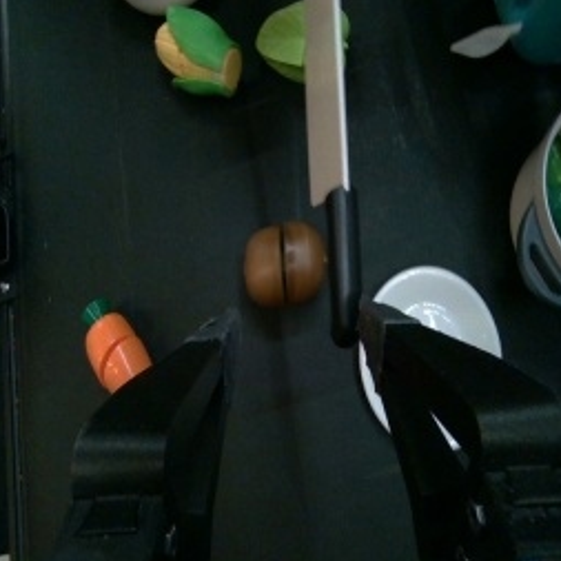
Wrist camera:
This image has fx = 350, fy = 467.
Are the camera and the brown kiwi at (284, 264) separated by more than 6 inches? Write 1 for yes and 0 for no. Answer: 1
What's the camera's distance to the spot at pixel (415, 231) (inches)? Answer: 10.9 inches.
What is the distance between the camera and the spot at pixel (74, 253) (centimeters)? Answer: 31.1 centimeters.
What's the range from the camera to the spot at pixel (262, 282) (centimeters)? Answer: 24.8 centimeters.
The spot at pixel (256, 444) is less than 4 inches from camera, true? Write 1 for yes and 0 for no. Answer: 0
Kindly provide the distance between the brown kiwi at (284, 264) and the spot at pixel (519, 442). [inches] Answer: 7.2 inches.
